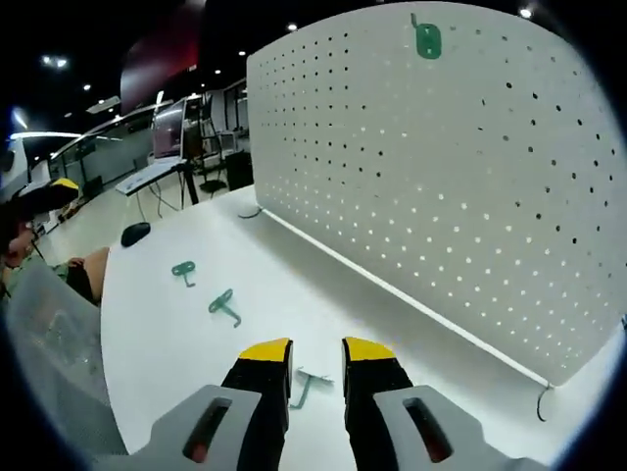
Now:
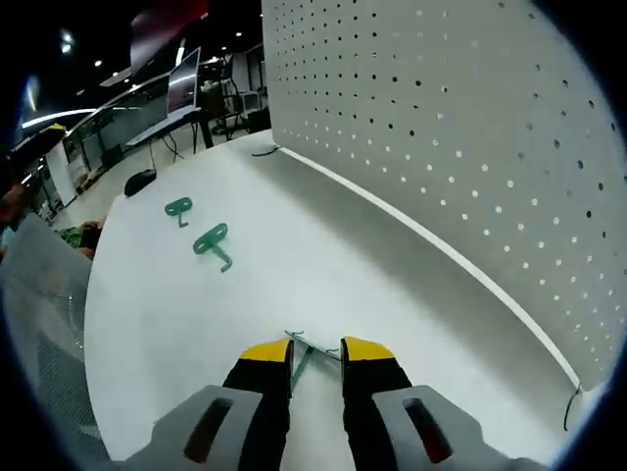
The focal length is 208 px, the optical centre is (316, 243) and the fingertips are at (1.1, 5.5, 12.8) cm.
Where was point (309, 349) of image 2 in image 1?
[309, 378]
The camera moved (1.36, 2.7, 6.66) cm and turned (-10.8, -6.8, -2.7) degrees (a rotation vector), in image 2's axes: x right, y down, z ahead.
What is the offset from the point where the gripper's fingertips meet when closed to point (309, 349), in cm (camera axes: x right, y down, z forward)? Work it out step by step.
In image 1: (309, 378)
Lens distortion: too large to triangulate
Depth by eye ≈ 13.0 cm
Right of the camera ≈ -0.5 cm
Down from the camera ≈ 7.4 cm
Offset = (right, down, depth) − fingertips = (-0.5, 7.4, 13.0) − (1.1, 5.5, 12.8) = (-1.6, 1.9, 0.2) cm
Between the fingers? no
